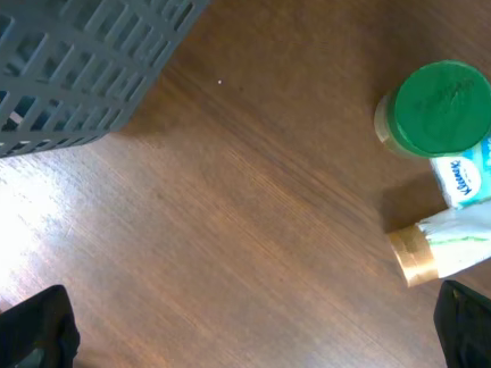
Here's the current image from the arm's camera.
Input: In the hand cam, gripper up or down to aim squarely at the grey basket at (32, 47)?
Options: down | up
Output: up
Input: Please say whether the green-lidded jar at (433, 116) lies to the right of the robot's hand.
Options: No | Yes
Output: Yes
Input: Can you confirm the grey basket at (32, 47) lies to the right of the end effector?
Options: No | Yes
Output: No
